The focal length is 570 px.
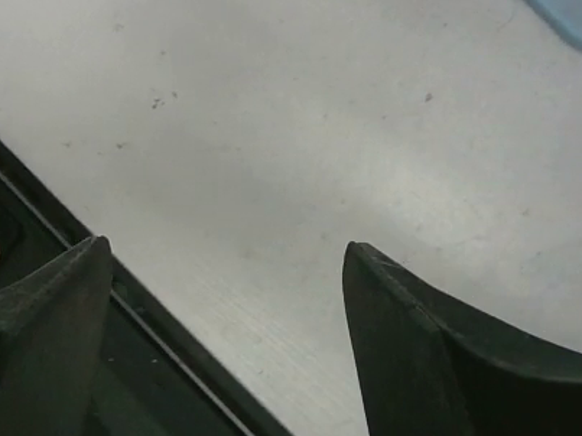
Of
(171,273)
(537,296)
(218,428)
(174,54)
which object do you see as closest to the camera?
(537,296)

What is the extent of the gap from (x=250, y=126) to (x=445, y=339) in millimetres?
333

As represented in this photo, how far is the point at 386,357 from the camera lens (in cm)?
11.4

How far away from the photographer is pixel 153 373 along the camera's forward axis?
0.39 metres

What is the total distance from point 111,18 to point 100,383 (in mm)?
291

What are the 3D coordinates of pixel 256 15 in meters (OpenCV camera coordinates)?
(-0.026, -0.154, 0.421)

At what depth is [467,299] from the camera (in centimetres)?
34.8

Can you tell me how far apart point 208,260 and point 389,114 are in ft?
0.52

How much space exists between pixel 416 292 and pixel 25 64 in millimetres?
471

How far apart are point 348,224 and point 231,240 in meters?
0.08

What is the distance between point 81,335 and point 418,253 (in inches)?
10.60

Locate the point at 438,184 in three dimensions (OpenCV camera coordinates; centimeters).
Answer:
(9.1, -2.2, 36.4)

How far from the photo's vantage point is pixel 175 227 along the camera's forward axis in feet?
1.33

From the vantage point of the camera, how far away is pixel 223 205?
15.72 inches

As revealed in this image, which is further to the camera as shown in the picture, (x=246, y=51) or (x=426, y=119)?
(x=246, y=51)

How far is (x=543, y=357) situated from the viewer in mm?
79

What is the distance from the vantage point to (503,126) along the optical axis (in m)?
0.36

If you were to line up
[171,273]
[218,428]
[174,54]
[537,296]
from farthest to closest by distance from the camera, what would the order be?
[174,54], [171,273], [218,428], [537,296]

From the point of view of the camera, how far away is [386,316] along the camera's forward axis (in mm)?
113

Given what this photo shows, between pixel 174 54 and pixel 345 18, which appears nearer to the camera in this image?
pixel 345 18

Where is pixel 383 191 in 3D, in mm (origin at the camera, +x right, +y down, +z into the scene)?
(59, -18, 372)

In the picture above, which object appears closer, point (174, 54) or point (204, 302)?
point (204, 302)

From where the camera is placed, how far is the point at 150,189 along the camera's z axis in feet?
1.37
